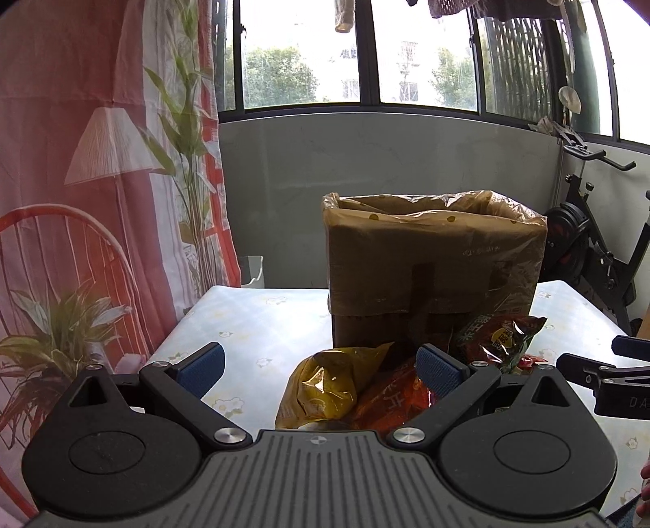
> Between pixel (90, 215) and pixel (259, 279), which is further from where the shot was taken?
Pixel (259, 279)
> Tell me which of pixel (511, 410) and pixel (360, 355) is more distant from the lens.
Pixel (360, 355)
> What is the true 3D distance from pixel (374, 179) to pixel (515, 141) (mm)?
Approx. 983 mm
